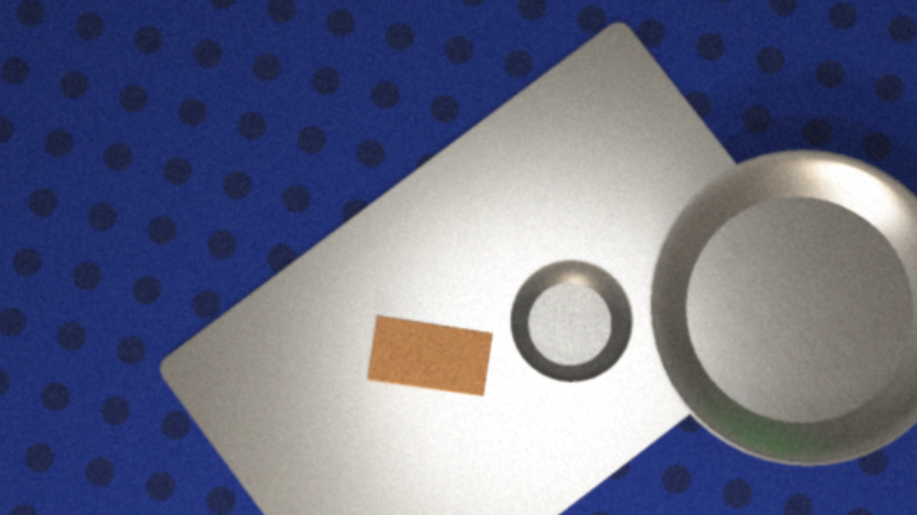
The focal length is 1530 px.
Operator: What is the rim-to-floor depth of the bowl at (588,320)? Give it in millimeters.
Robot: 29
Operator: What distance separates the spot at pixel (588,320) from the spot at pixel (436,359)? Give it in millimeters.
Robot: 120
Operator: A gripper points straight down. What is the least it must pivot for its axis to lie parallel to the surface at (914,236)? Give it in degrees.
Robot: 56
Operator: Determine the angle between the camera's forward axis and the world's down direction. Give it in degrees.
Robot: 7
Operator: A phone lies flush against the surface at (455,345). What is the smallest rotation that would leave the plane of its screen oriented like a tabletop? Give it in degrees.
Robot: 0
